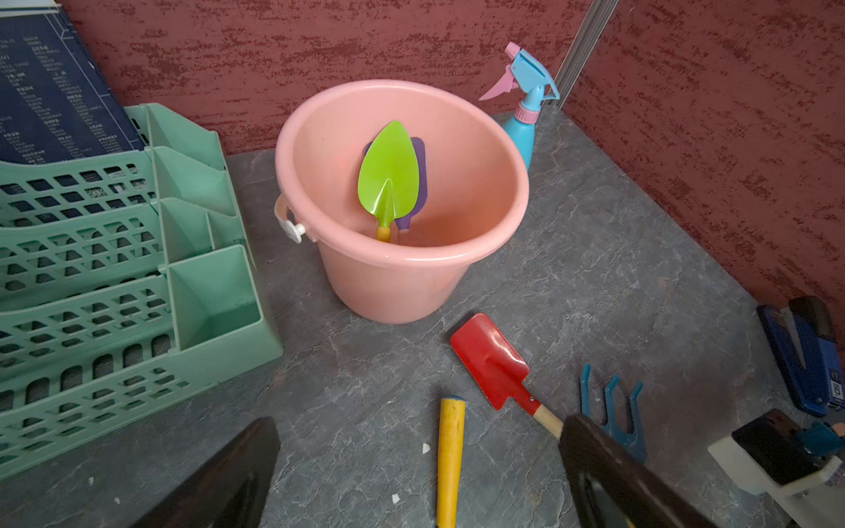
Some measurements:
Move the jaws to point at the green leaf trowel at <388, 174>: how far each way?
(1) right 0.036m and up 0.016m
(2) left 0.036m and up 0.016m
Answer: 2
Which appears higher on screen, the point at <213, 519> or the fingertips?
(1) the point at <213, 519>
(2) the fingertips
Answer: 2
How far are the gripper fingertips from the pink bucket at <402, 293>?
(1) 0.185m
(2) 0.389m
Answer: 1
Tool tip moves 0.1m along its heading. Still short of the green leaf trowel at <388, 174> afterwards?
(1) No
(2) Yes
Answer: 2
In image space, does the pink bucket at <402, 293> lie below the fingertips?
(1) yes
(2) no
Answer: 2
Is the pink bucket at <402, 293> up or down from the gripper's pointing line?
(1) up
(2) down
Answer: 2
